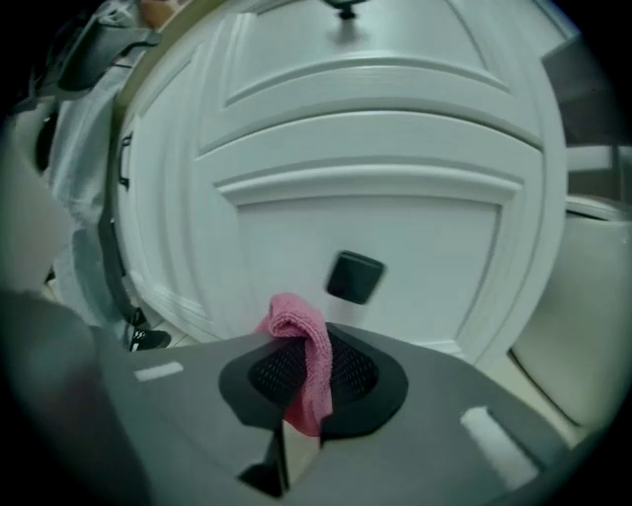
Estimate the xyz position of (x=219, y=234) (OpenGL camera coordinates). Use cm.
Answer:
(-8.8, 1.5, -12.1)

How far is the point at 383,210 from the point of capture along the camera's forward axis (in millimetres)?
88

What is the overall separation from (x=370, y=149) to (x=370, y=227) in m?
0.047

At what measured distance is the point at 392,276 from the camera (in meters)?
0.098

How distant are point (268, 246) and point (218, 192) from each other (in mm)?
63

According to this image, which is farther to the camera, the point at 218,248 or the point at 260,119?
the point at 218,248

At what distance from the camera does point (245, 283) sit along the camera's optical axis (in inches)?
5.13

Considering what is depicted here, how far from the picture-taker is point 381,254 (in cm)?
9.6

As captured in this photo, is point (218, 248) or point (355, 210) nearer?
point (355, 210)

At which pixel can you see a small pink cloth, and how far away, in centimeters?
[317, 363], 8.3 centimeters

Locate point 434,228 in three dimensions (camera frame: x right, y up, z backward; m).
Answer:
(0.076, 0.015, -0.082)

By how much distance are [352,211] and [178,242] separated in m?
0.210

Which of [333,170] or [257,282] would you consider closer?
[333,170]

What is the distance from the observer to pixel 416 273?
9.4 centimetres

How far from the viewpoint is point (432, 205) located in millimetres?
79

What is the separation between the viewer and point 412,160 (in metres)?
0.068

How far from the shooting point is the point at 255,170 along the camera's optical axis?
92 millimetres

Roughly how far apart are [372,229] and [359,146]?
0.051 meters
